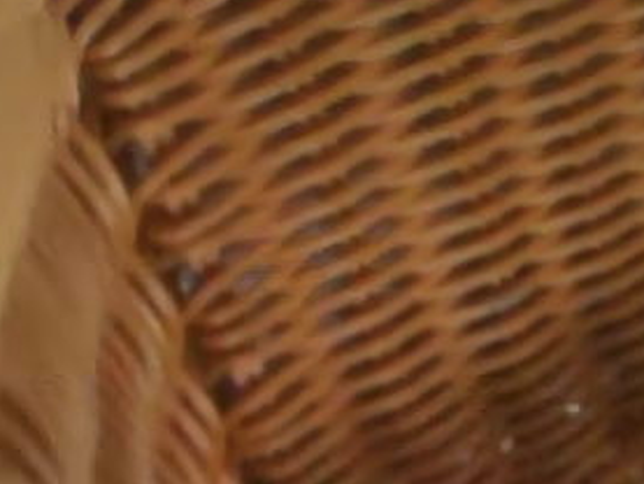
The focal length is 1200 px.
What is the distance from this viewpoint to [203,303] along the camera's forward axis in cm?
19.1

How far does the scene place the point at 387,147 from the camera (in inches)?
7.58

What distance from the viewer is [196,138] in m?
0.18

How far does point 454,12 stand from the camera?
7.41 inches

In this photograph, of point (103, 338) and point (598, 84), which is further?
point (598, 84)

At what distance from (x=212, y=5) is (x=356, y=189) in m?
0.04

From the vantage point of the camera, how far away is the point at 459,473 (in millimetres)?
220

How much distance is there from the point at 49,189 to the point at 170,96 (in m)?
0.03

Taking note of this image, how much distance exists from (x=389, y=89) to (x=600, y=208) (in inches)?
1.86

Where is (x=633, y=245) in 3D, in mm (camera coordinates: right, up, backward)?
(55, -1, -217)

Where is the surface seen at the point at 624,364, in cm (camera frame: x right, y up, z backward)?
(5.6, -2.2, -22.5)

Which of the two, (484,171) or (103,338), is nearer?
(103,338)

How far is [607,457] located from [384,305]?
2.36 inches

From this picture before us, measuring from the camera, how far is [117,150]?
178 millimetres

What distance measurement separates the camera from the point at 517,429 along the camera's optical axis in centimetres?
22.2

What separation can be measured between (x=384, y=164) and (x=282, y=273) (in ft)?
0.08

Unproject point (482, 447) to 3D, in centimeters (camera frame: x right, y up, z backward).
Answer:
(2.9, -3.7, -22.0)

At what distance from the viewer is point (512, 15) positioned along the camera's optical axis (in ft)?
0.63

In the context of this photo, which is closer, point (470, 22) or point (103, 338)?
point (103, 338)

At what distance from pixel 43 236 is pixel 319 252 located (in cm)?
6.1

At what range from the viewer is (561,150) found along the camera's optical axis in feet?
0.67
